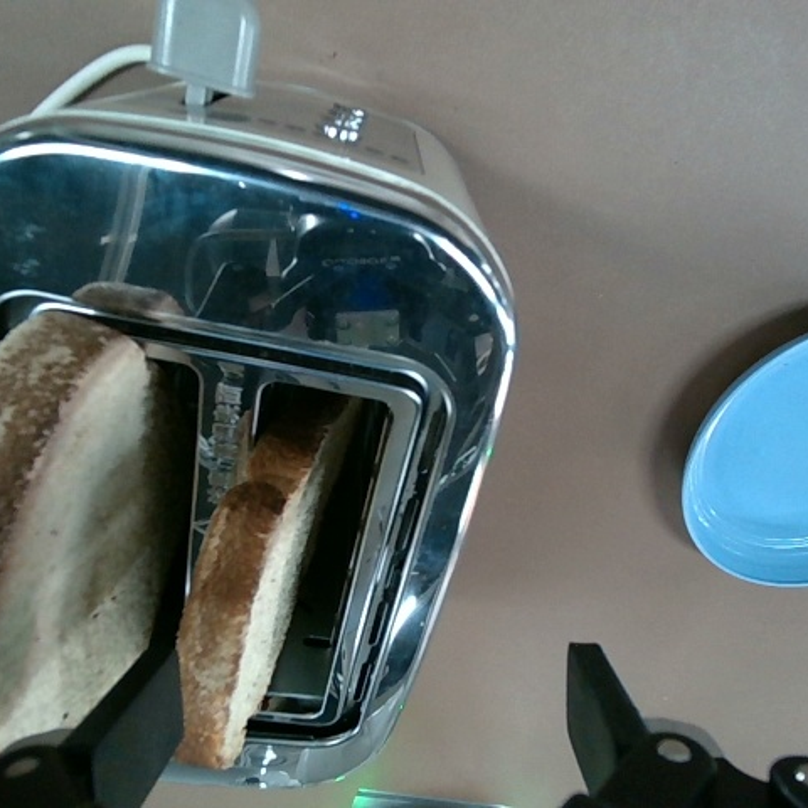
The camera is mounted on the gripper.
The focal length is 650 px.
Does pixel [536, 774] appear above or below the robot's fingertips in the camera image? below
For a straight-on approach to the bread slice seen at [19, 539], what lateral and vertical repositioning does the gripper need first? left 6.4 cm; up 4.2 cm
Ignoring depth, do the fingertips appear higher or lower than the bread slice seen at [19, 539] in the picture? lower
